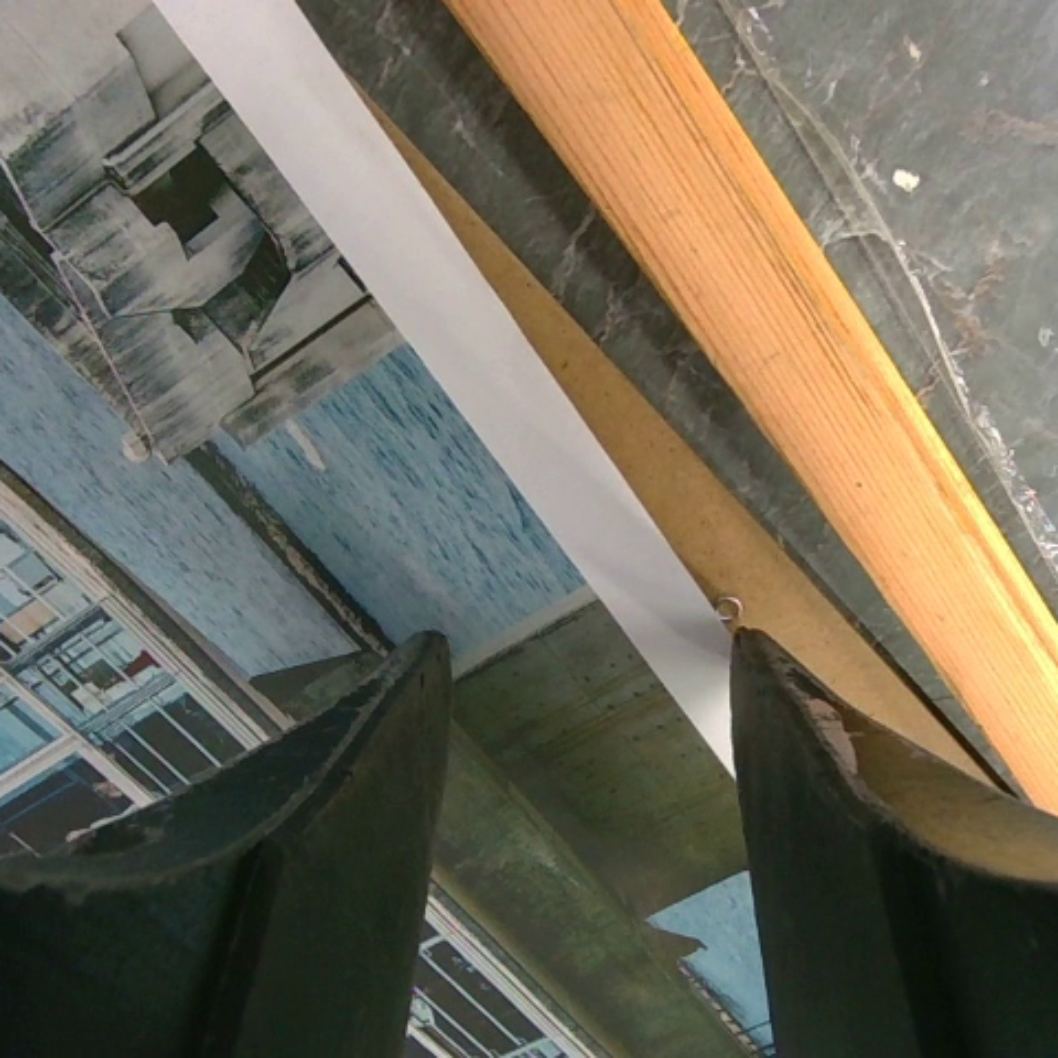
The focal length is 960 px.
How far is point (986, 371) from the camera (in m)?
0.14
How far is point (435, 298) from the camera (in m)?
0.13
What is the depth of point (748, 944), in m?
0.18
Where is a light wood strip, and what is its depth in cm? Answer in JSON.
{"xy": [594, 60], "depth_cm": 11.0}
